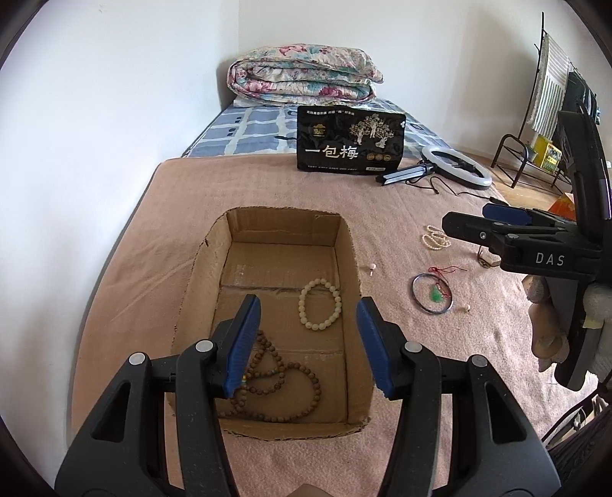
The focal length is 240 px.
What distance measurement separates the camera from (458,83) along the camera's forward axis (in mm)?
1240

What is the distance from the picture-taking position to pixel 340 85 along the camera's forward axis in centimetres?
96.6

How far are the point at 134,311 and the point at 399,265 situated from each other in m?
0.39

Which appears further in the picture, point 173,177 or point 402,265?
point 173,177

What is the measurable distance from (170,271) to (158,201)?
200mm

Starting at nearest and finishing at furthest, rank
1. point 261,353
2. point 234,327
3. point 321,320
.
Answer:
1. point 234,327
2. point 261,353
3. point 321,320

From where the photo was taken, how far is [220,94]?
3.016ft

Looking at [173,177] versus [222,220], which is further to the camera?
[173,177]

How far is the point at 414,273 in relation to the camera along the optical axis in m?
0.33

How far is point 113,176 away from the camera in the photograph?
0.32 meters

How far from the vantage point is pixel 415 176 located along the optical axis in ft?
1.71

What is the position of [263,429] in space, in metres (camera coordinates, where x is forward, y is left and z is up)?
(0.149, 0.036, -0.158)

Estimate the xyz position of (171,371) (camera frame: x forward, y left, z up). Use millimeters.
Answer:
(62, 46, -45)

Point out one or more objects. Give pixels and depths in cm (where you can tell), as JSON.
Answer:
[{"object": "open cardboard box", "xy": [349, 245], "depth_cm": 28.0}, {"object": "pearl necklace", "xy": [434, 237]}, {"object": "blue bangle", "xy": [432, 293]}, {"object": "folded tripod", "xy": [408, 172], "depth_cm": 50.8}, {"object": "cream bead bracelet", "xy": [319, 304]}, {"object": "black snack bag", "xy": [350, 140], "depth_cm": 46.6}]

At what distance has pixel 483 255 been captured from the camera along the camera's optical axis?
1.153 ft

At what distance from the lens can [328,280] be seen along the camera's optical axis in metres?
0.30

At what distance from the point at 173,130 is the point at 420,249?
690 millimetres

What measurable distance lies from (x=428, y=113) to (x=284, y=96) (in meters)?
1.21
